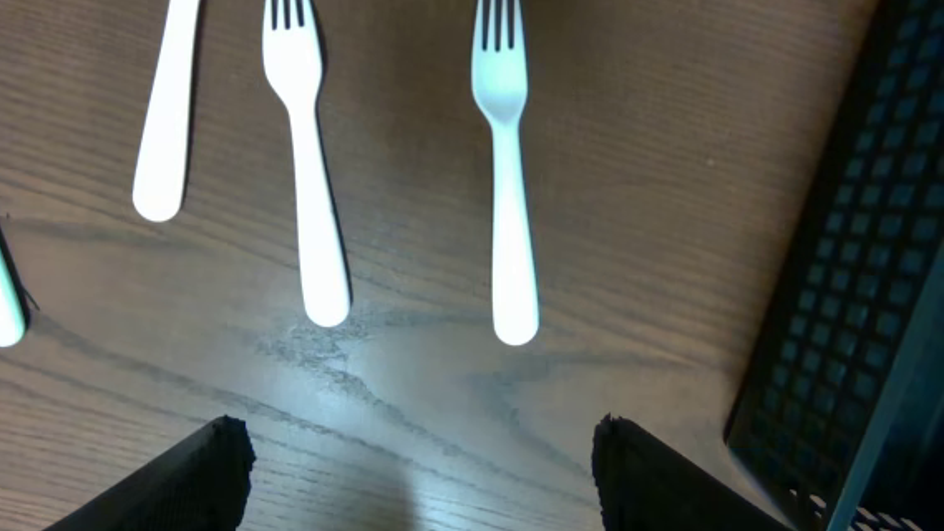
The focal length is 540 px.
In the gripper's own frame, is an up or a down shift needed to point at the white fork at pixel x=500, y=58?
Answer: up
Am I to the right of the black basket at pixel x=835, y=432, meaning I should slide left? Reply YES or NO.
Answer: NO
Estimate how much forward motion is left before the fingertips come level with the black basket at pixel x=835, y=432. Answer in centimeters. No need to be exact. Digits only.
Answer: 8
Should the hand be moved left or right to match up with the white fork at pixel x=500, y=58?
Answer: right
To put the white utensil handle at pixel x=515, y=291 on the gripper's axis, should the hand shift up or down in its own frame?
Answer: down
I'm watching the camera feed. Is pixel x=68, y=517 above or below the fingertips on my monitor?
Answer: below
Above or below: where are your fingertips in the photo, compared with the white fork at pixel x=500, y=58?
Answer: below
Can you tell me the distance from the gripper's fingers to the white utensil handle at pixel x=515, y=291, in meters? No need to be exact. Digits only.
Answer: 0.17
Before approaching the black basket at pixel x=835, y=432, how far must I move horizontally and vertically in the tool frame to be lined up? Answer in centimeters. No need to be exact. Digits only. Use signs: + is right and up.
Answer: [16, -8]
